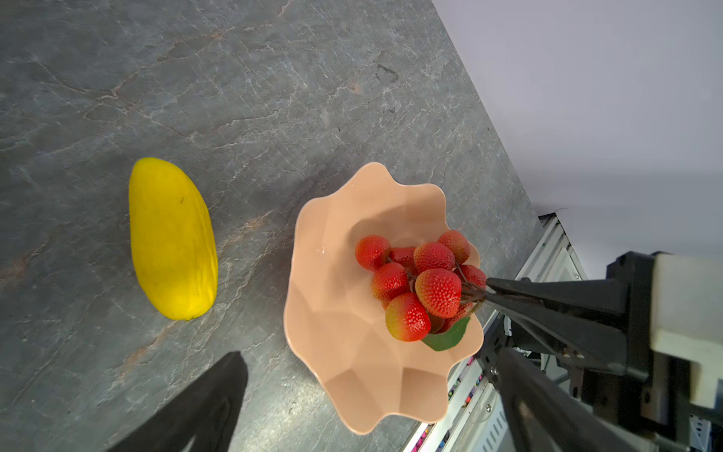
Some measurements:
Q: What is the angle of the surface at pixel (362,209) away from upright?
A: 45°
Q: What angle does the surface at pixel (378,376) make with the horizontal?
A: 40°
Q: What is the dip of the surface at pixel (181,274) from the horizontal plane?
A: 15°
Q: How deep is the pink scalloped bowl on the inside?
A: 61 millimetres
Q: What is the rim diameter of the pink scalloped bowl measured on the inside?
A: 233 millimetres
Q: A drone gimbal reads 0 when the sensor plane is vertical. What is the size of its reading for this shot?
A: 59°
